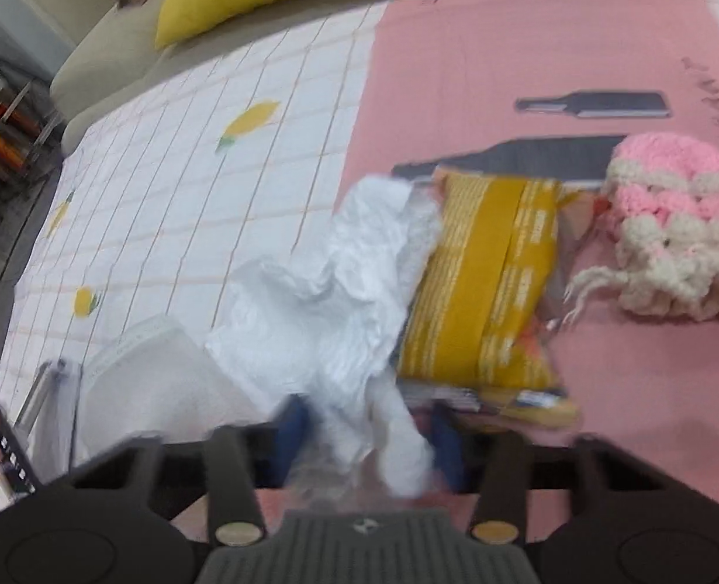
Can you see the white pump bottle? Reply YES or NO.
NO.
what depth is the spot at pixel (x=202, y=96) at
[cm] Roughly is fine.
42 cm.
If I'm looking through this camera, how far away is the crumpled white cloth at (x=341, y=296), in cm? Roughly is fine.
13 cm.
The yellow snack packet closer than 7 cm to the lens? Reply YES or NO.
NO.
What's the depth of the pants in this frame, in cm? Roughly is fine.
Not in this picture.
